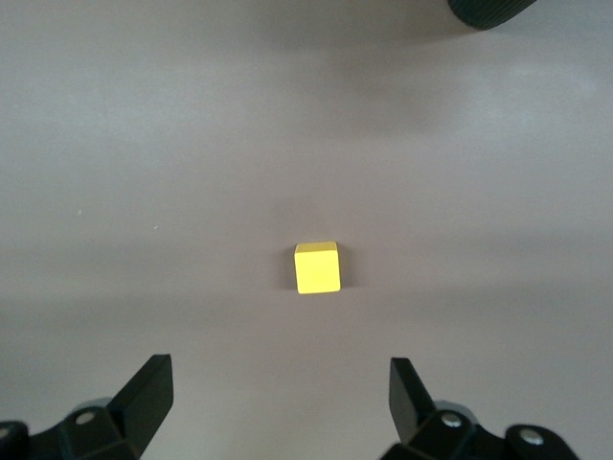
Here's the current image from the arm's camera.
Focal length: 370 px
range to the spot at (x=141, y=112) (mm) = 444
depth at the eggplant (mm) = No eggplant visible.
block pixel = (x=317, y=268)
